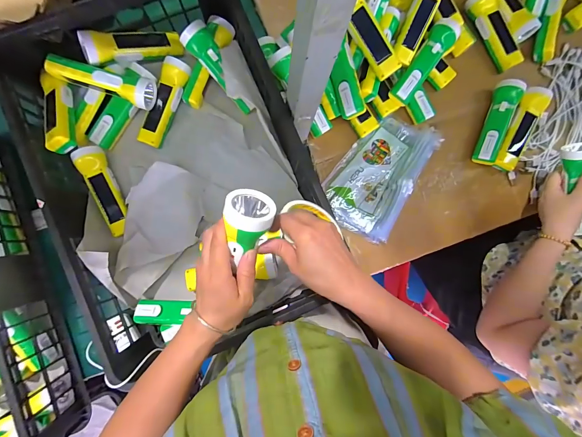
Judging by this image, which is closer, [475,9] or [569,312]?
[569,312]

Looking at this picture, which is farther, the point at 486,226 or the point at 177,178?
the point at 486,226

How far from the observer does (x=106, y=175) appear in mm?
534

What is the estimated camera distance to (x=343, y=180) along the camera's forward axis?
1.911ft

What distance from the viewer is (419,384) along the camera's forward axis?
0.805ft

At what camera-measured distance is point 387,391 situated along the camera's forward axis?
8.80 inches

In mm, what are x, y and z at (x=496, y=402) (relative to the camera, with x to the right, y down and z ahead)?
(178, 159, 249)

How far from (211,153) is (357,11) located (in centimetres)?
35.9

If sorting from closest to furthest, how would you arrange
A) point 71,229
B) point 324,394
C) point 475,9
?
1. point 324,394
2. point 71,229
3. point 475,9

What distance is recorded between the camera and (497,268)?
0.663m

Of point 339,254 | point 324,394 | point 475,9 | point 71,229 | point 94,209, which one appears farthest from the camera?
point 475,9

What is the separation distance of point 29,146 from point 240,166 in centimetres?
33.4

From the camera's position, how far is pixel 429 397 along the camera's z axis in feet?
0.761

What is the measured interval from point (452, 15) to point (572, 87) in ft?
1.015

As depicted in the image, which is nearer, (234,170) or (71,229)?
(71,229)

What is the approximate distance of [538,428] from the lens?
214 millimetres

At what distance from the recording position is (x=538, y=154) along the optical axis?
0.596 metres

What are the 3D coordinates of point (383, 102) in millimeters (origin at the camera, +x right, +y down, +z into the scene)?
(183, -230, 572)

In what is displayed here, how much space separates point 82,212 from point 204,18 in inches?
16.79

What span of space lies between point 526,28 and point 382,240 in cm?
51.2

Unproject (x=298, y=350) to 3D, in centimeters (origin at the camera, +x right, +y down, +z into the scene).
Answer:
(0.8, 13.3, 29.1)

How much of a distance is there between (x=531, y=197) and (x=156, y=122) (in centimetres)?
77.4

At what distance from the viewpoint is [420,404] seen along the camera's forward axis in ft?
0.736
